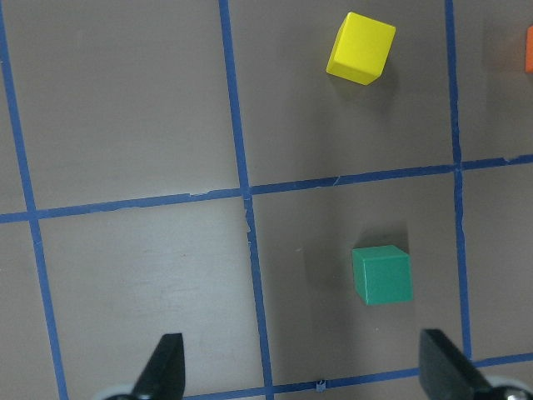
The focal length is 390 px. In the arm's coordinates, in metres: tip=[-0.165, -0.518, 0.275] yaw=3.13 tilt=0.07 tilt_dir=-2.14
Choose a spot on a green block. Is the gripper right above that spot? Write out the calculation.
Green block: pixel (381, 268)
Where the gripper would land: (272, 238)
Offset right in the picture ≈ 0.109 m
Offset up in the picture ≈ -0.026 m
Picture right, in the arm's axes = (cos(yaw), sin(yaw)) = (cos(3.13), sin(3.13)) = (-1.000, 0.012)
Picture up, in the arm's axes = (-sin(yaw), cos(yaw)) = (-0.012, -1.000)
Move = offset right × picture right + offset up × picture up = 0.109 × (-1.000, 0.012) + (-0.026) × (-0.012, -1.000) = (-0.109, 0.027) m
New position = tip + move = (-0.165, -0.518) + (-0.109, 0.027) = (-0.274, -0.491) m
Distance to move = √((-0.109)² + 0.027²) = 0.112 m
Lined up (within 0.02 m)? 0.112 ≥ 0.02, so no
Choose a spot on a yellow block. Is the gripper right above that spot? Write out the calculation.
Yellow block: pixel (361, 47)
Where the gripper would land: (272, 238)
Offset right in the picture ≈ 0.087 m
Offset up in the picture ≈ 0.193 m
Picture right, in the arm's axes = (cos(yaw), sin(yaw)) = (cos(3.13), sin(3.13)) = (-1.000, 0.012)
Picture up, in the arm's axes = (-sin(yaw), cos(yaw)) = (-0.012, -1.000)
Move = offset right × picture right + offset up × picture up = 0.087 × (-1.000, 0.012) + 0.193 × (-0.012, -1.000) = (-0.089, -0.192) m
New position = tip + move = (-0.165, -0.518) + (-0.089, -0.192) = (-0.254, -0.710) m
Distance to move = √((-0.089)² + (-0.192)²) = 0.212 m
Lined up (within 0.02 m)? 0.212 ≥ 0.02, so no
